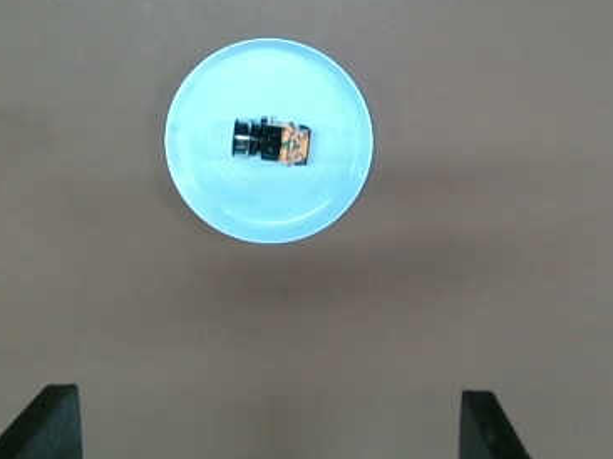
The gap between the jaw tips and the light blue plate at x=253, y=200 is about 44.2 centimetres.
